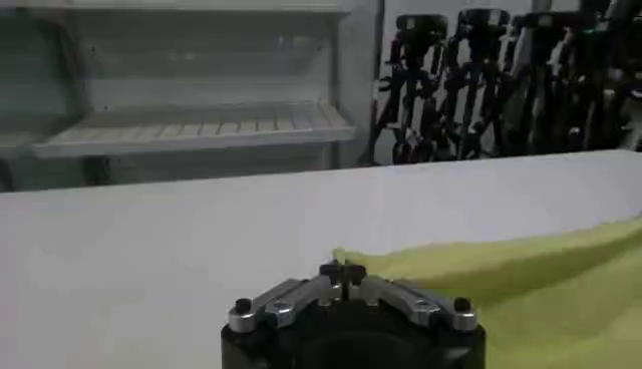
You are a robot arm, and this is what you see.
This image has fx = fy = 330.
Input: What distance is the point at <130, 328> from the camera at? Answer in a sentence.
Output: From where the picture was taken, the point at <130, 328> is about 280 mm away.
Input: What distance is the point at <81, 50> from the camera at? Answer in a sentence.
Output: From where the picture was taken, the point at <81, 50> is about 1130 mm away.
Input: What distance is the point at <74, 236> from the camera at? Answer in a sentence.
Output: From where the picture was taken, the point at <74, 236> is about 400 mm away.
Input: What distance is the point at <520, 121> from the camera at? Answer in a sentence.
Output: From where the picture was taken, the point at <520, 121> is about 1371 mm away.
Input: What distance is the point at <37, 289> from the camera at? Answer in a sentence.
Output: From where the picture was taken, the point at <37, 289> is about 320 mm away.
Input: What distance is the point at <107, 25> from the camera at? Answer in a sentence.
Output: From where the picture was taken, the point at <107, 25> is about 1117 mm away.
